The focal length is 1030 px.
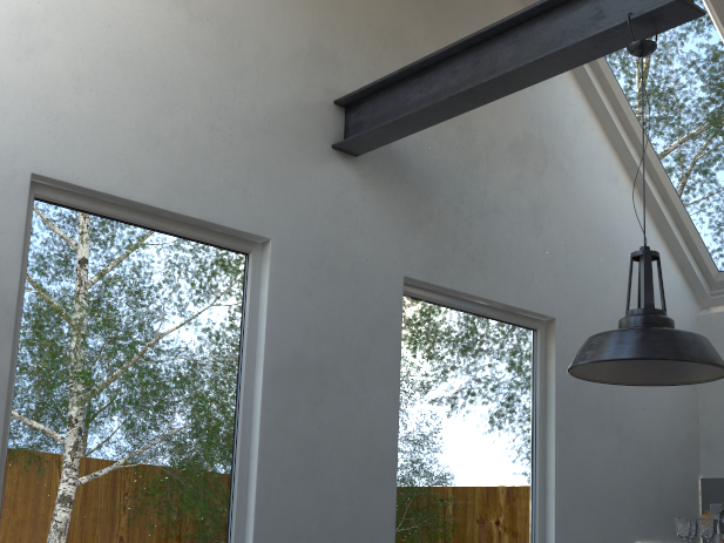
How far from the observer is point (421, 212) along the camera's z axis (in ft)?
14.8

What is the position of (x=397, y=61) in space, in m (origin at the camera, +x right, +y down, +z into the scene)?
(0.15, -0.91, 4.59)

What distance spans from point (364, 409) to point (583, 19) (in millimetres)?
1673

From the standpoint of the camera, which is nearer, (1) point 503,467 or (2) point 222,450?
(2) point 222,450

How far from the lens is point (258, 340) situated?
3.87 metres

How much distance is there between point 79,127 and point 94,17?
420 mm

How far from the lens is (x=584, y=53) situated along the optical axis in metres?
3.42

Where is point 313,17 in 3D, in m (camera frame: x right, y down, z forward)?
(-0.19, -1.04, 4.31)

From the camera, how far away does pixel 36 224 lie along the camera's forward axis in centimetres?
342

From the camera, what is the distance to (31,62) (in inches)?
134

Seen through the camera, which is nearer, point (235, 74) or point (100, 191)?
point (100, 191)

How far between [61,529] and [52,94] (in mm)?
1465

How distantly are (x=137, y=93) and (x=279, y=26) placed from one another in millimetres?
770

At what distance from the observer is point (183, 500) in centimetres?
359

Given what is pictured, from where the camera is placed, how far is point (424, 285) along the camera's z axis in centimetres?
451

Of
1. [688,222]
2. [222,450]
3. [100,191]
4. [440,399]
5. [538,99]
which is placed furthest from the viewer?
[688,222]

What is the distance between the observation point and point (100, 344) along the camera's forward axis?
3.49 metres

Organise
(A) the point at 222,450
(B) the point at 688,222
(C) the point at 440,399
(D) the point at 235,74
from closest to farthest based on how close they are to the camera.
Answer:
(A) the point at 222,450 → (D) the point at 235,74 → (C) the point at 440,399 → (B) the point at 688,222

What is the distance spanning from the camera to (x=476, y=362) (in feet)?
15.4

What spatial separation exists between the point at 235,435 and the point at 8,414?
90 centimetres

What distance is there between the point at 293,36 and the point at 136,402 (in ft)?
5.40

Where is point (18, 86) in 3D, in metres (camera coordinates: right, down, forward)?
(-1.14, -0.62, 3.37)

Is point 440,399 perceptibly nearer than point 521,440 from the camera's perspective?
Yes
